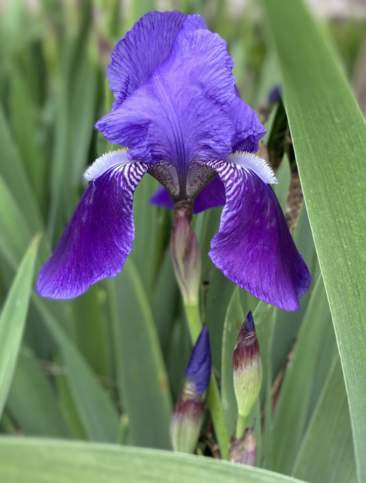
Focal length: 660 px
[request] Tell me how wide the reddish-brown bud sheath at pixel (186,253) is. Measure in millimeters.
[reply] 11 mm
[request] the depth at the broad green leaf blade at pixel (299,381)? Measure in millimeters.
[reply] 316 mm
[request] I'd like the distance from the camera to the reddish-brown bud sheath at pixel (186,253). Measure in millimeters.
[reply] 260 mm
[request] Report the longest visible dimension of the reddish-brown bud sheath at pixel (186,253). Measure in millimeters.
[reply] 41 mm
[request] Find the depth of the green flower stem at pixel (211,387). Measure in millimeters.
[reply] 273 mm
